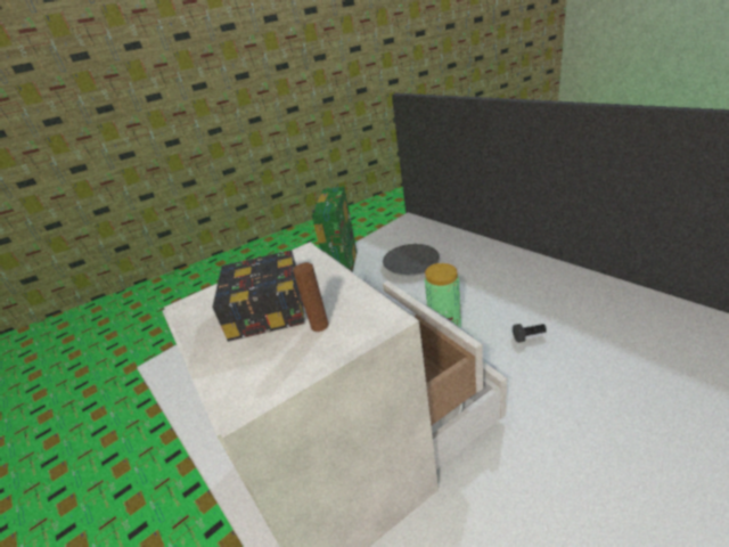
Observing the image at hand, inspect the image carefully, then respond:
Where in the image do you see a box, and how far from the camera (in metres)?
[335, 227], 1.053 metres

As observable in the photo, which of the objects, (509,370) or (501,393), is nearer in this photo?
(501,393)

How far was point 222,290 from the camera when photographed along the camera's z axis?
479mm

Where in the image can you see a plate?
(410, 259)

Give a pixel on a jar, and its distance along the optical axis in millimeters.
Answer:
(443, 291), 839 millimeters

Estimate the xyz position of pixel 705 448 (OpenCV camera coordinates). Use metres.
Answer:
(0.508, 0.260, 0.632)

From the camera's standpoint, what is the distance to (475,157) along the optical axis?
1.125 m

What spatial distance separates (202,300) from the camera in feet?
1.857

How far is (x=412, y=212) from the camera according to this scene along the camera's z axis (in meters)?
1.424

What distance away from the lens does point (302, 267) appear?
1.434ft

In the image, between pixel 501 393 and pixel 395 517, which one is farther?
pixel 501 393

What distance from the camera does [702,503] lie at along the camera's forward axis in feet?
1.878

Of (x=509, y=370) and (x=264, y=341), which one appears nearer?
(x=264, y=341)

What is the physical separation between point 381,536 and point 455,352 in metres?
0.279

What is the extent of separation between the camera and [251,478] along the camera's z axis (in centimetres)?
41.2

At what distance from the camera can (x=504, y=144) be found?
1042mm

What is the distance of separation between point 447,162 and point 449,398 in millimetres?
792

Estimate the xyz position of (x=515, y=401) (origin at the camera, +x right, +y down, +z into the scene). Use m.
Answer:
(0.268, 0.227, 0.752)

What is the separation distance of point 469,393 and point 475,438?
11.5cm

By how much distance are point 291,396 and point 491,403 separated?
0.397 meters
